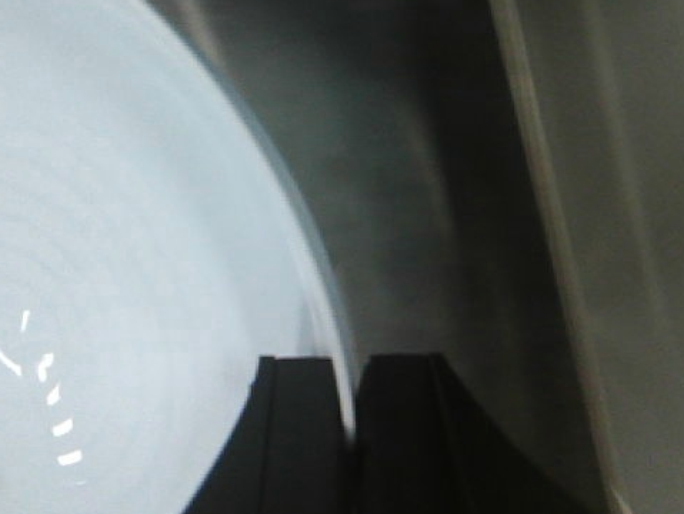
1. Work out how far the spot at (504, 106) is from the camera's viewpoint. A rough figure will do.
The camera is 20 cm from the spot at (504, 106).
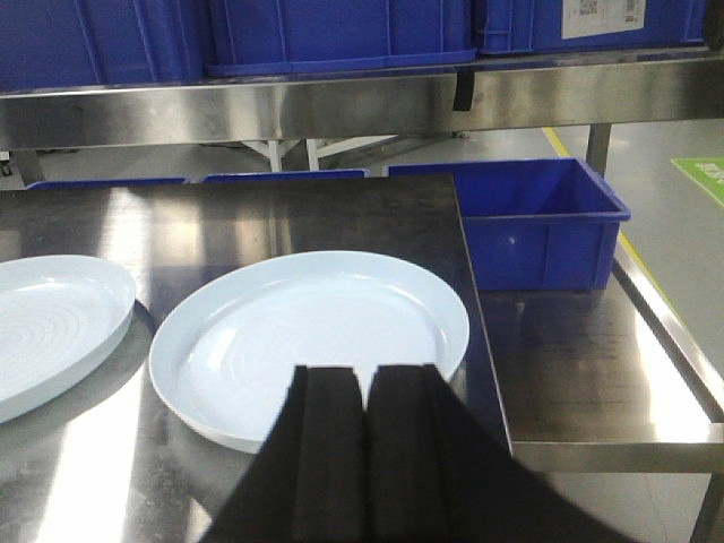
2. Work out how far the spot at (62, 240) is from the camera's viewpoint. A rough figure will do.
The camera is 51 cm from the spot at (62, 240).
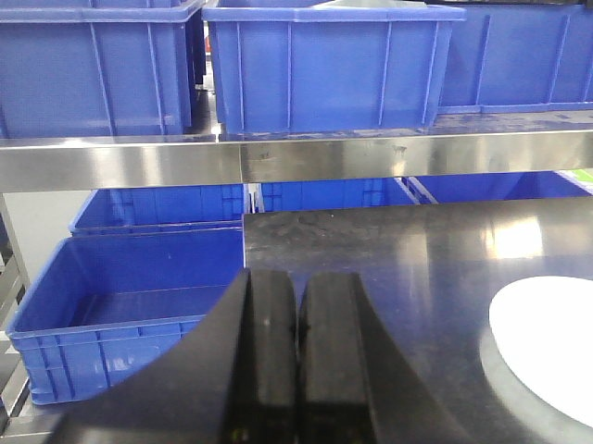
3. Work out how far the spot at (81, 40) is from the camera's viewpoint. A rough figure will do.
The camera is 56 cm from the spot at (81, 40).
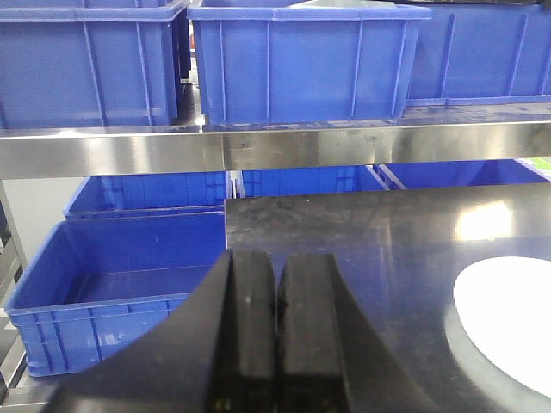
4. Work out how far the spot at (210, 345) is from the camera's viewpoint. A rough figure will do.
The camera is 7 cm from the spot at (210, 345).
